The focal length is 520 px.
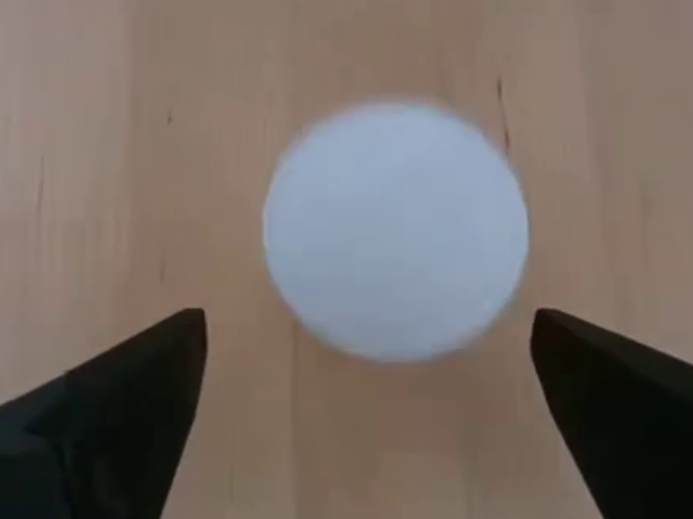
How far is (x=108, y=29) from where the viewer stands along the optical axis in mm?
156

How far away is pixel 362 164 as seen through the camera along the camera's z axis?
3.49 inches

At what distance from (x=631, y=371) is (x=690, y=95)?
12.3cm

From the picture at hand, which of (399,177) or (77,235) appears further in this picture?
(77,235)

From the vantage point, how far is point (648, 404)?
77mm

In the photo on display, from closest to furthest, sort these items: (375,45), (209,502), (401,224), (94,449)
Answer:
(94,449) < (401,224) < (209,502) < (375,45)

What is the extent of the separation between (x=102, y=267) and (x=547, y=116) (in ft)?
0.453

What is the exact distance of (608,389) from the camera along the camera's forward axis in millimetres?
86

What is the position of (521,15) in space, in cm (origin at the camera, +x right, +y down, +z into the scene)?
(5.5, -7.6, 16.4)

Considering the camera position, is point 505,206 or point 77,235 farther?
point 77,235

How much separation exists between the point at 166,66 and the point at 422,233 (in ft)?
0.360

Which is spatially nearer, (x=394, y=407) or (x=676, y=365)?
(x=676, y=365)

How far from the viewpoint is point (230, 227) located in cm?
14.9

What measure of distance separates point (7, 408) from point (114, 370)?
0.049ft

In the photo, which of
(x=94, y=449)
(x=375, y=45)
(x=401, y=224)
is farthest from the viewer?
(x=375, y=45)

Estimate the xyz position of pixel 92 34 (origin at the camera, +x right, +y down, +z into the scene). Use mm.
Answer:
(-78, -69, 155)

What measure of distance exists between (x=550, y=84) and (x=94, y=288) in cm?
14.8

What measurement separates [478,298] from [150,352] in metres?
0.054

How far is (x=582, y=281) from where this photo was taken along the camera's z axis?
5.96 inches

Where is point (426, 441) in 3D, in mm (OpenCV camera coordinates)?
(22, 49, 142)

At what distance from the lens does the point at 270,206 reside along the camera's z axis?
87 mm

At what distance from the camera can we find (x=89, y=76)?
15.3 centimetres

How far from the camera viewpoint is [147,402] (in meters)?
0.079
